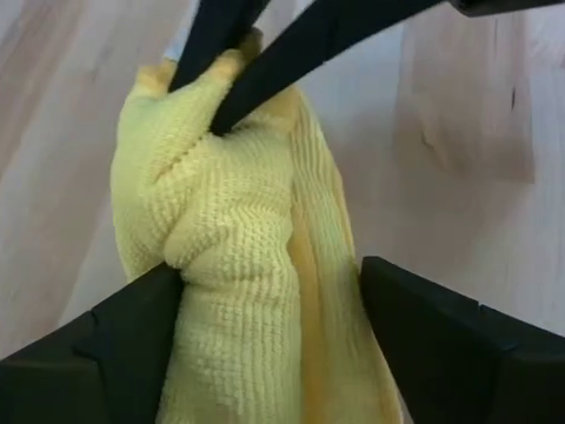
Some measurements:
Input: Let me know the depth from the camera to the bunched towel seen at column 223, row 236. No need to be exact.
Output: About 8 cm.
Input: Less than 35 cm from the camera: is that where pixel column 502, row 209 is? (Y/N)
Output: Y
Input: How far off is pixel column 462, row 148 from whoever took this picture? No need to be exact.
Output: Approximately 15 cm.
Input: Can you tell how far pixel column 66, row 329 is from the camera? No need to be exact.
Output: Maybe 6 cm.
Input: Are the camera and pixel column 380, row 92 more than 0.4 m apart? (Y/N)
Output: N
